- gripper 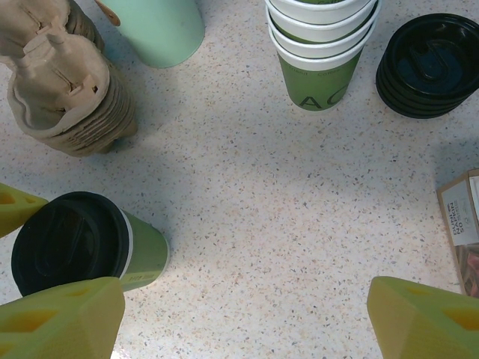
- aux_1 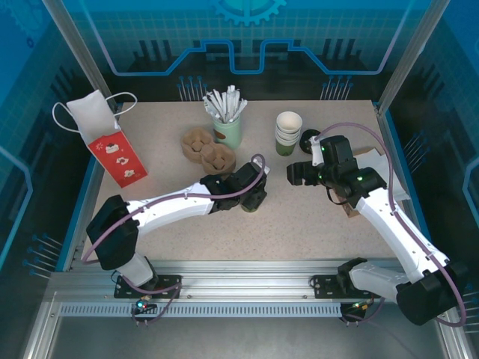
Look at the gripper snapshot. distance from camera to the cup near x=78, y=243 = 206 millimetres.
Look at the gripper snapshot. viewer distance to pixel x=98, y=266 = 200 millimetres.
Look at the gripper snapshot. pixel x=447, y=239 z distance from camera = 270 millimetres.
